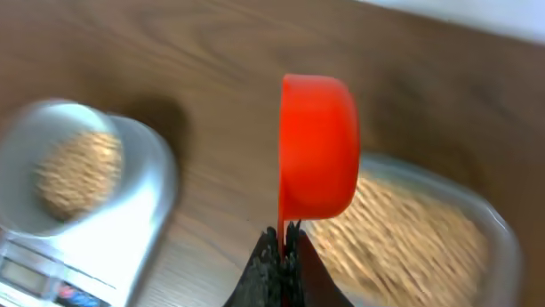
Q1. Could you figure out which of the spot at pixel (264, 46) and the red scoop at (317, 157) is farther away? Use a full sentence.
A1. When the spot at pixel (264, 46) and the red scoop at (317, 157) are compared by camera distance, the farther is the spot at pixel (264, 46).

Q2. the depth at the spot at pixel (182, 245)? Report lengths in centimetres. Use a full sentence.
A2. From the viewpoint of this photo, the spot at pixel (182, 245) is 30.7 centimetres away.

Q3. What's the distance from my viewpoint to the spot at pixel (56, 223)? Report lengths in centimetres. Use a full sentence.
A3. Seen from the camera, the spot at pixel (56, 223) lies at a depth of 26.2 centimetres.

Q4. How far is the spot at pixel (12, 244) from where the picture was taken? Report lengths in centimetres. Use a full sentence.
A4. Relative to the camera, the spot at pixel (12, 244) sits at a depth of 30.2 centimetres.

